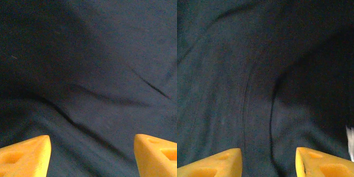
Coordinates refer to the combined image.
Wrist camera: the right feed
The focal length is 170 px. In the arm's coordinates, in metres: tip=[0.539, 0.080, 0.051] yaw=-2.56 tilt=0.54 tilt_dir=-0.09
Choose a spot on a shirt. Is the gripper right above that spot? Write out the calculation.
Shirt: pixel (212, 73)
Where the gripper would land: (287, 135)
Offset right in the image: about -0.063 m
Offset up in the image: about 0.045 m
Image right, in the arm's axes = (cos(yaw), sin(yaw)) = (cos(-2.56), sin(-2.56)) = (-0.836, -0.549)
Image up, in the arm's axes = (-sin(yaw), cos(yaw)) = (0.549, -0.836)
Move = offset right * image right + offset up * image up = -0.063 * (-0.836, -0.549) + 0.045 * (0.549, -0.836) = (0.077, -0.003) m
New position = tip + move = (0.539, 0.080) + (0.077, -0.003) = (0.616, 0.077) m
Distance to move = sqrt(0.077^2 + (-0.003)^2) = 0.077 m
Lined up (within 0.02 m)? 0.077 >= 0.02, so no
